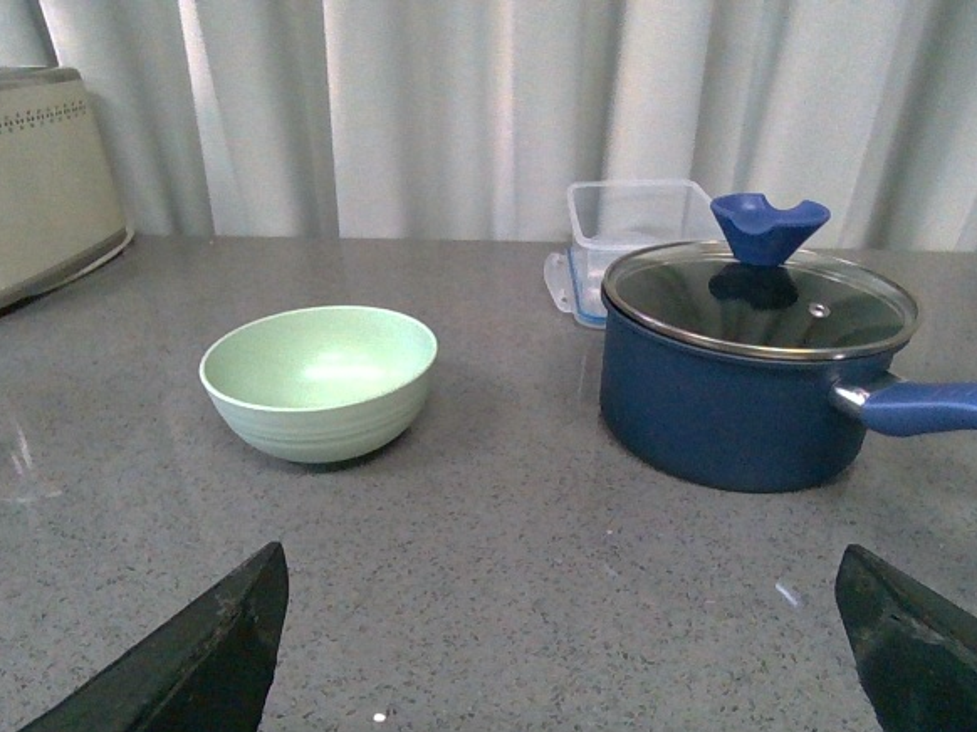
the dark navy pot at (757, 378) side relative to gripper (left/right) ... Right.
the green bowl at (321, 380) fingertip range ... 0.374 m.
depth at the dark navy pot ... 0.329 m.
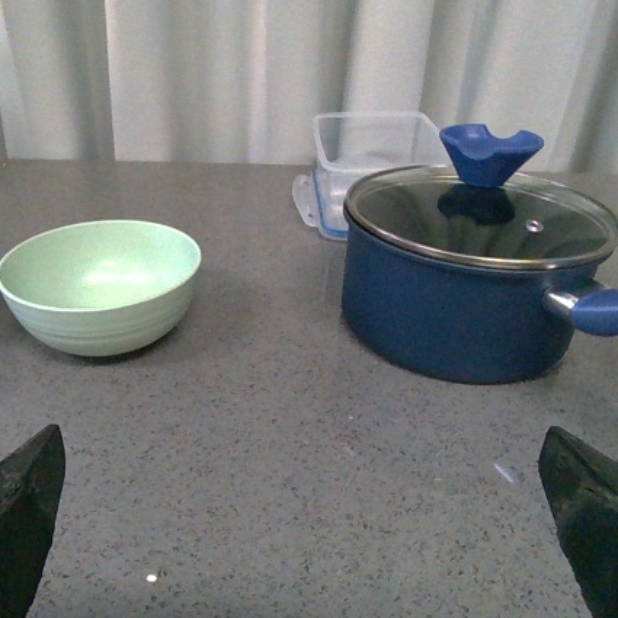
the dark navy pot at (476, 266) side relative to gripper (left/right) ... Right.
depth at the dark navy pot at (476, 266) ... 0.320 m.
